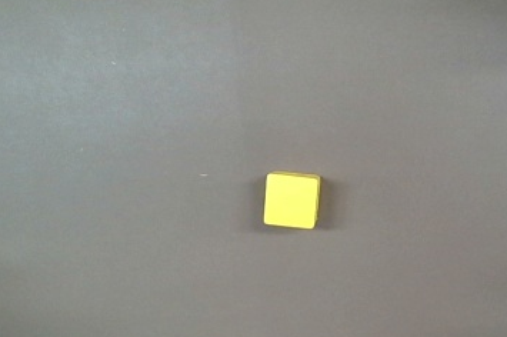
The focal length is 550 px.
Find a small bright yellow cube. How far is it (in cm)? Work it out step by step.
Location: (292, 192)
Opposite edges: (289, 226), (294, 173)
Apparent span = √((294 − 289)² + (226 − 173)²) = 53 px
Real span ≈ 5.0 cm
Distance from the camera = focal length × real span ÷ apparent span = 550 × 5.0 ÷ 53 = 51.9 cm
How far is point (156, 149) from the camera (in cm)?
57.9
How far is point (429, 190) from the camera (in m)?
0.58
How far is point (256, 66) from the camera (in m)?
0.56
